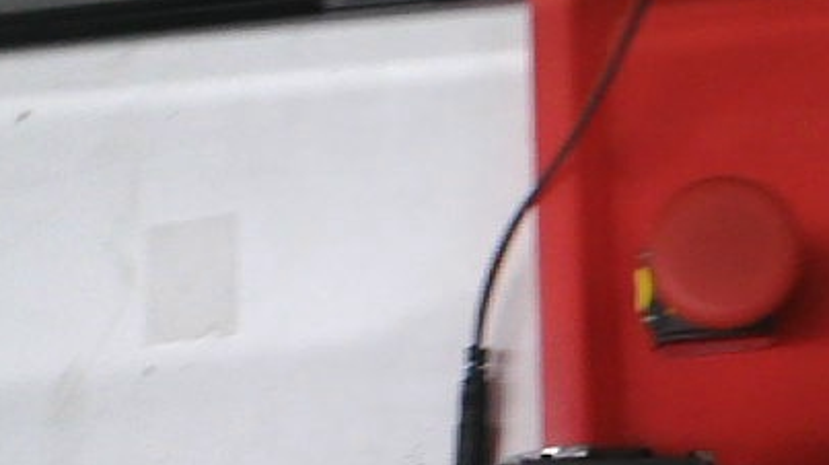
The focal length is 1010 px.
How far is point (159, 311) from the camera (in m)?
0.337
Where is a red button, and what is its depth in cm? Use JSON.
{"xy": [727, 256], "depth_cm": 24.7}
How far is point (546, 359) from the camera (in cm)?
29.0
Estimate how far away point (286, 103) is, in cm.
35.3
